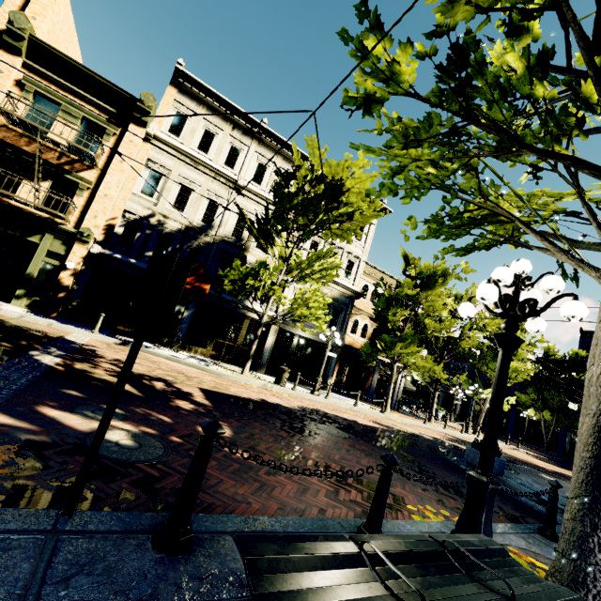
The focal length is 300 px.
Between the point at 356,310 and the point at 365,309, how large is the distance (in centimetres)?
93

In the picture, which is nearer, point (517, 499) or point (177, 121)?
point (517, 499)

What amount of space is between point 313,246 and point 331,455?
15.6 metres

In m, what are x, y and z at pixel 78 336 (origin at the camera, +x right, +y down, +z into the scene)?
(-8.26, 1.34, 11.17)

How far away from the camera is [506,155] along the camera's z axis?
433 centimetres

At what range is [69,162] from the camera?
13703mm

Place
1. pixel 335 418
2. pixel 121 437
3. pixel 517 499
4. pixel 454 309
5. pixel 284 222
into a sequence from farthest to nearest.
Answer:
pixel 454 309, pixel 284 222, pixel 335 418, pixel 517 499, pixel 121 437

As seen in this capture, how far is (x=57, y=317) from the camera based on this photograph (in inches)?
536

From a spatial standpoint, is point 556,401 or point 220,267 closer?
point 220,267

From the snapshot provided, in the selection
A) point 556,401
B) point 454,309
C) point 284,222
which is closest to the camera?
point 284,222

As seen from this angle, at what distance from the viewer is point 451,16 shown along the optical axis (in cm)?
274

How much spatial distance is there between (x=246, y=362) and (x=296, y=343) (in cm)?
553

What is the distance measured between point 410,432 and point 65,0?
84.2 feet

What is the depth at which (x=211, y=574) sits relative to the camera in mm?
2014

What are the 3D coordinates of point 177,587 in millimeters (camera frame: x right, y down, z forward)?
(-753, 1750, 1833)

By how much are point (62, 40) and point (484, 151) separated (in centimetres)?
2123

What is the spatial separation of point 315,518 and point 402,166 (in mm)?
5561

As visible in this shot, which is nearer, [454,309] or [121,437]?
[121,437]

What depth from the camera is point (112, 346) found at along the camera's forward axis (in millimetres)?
11312

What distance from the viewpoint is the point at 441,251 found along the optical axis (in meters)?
6.61

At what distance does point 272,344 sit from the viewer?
60.5ft

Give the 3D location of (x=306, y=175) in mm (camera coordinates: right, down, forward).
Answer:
(270, -5554, 13312)

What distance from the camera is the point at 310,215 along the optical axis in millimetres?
13922
